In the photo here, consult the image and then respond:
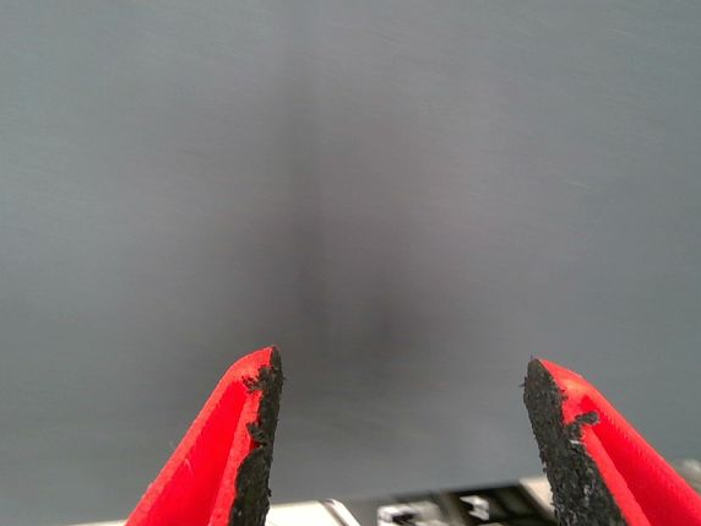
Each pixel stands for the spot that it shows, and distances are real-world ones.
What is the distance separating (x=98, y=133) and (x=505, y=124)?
0.161 meters

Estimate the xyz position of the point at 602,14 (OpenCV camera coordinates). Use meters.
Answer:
(0.103, -0.102, 0.190)

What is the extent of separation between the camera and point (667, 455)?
25.3 cm

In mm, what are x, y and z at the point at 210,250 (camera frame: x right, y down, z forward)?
(-58, -5, 198)

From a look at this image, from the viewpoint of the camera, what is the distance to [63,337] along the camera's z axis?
0.657 ft

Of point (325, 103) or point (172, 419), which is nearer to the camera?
point (325, 103)

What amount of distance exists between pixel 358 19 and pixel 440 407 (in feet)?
0.575

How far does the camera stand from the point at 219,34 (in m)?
0.177

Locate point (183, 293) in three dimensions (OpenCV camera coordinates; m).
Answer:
(-0.070, 0.013, 0.201)

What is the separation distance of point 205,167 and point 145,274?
51 millimetres

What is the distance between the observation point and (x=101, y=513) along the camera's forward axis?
0.224m

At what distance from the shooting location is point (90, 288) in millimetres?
196

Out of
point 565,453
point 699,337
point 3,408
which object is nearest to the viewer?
point 565,453

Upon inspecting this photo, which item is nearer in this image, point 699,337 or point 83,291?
point 83,291

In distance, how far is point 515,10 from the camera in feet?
0.610

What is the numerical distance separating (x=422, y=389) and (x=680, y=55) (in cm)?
18.5

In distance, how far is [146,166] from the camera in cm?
18.6

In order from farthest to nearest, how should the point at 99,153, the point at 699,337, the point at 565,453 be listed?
the point at 699,337 > the point at 99,153 > the point at 565,453

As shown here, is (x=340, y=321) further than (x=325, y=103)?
Yes

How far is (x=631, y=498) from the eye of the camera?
62 millimetres

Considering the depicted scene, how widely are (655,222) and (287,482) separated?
0.699ft

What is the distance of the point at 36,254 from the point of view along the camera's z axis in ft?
0.625

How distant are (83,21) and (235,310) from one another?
0.402ft
